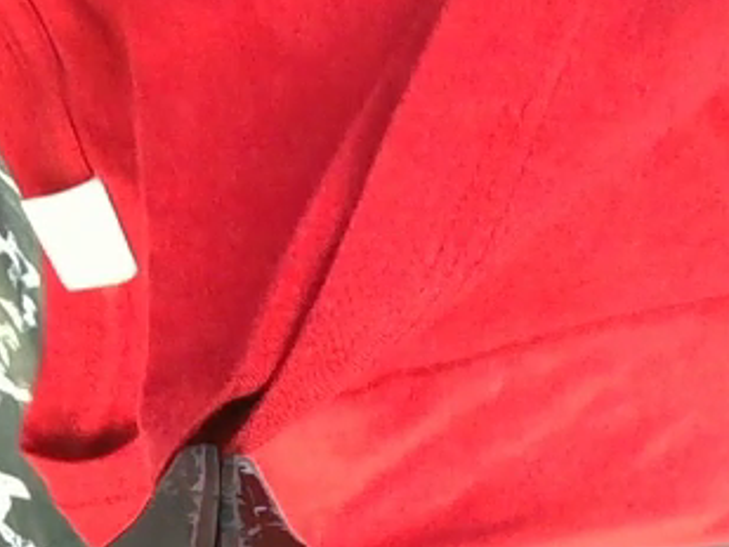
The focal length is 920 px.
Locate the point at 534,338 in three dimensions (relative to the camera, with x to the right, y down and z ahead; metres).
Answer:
(0.044, 0.018, 0.250)

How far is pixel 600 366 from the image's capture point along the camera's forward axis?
0.25m

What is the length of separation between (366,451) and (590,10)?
125mm

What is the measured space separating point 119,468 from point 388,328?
89mm

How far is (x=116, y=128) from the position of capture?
0.22 m

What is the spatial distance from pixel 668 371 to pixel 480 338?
51 mm

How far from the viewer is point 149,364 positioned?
0.804 ft

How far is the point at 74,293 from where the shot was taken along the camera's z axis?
0.24m

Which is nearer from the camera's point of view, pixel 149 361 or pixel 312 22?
pixel 312 22

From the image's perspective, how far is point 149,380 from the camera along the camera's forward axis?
0.25 metres

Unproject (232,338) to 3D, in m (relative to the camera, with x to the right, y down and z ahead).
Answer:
(-0.037, 0.018, 0.251)

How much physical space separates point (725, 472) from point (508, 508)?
0.194 feet

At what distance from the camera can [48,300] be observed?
0.796 feet

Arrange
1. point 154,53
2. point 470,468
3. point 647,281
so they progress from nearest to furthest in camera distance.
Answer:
point 154,53 < point 647,281 < point 470,468

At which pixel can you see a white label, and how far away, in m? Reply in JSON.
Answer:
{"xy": [86, 232], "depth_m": 0.227}

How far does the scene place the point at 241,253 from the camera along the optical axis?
0.24 metres

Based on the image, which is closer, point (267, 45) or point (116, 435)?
point (267, 45)

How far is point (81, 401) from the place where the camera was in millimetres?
252
